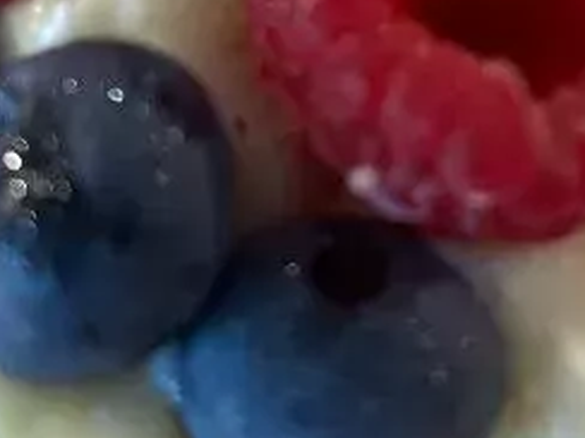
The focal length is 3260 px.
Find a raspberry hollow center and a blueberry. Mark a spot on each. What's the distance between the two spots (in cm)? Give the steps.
Raspberry hollow center: at (509, 5), depth ≈ 13.8 cm
Blueberry: at (339, 369), depth ≈ 13.4 cm
Difference across the image ≈ 1.7 cm
Depth difference = 13.8 - 13.4 = 0.4 cm
Distance = √(difference across the image² + depth difference²) = √(1.7² + 0.4²) = 1.7 cm
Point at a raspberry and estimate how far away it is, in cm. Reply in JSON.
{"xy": [487, 17], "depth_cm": 13.8}
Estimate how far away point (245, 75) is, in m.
0.145
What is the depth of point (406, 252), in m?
0.139
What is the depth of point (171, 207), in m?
0.135
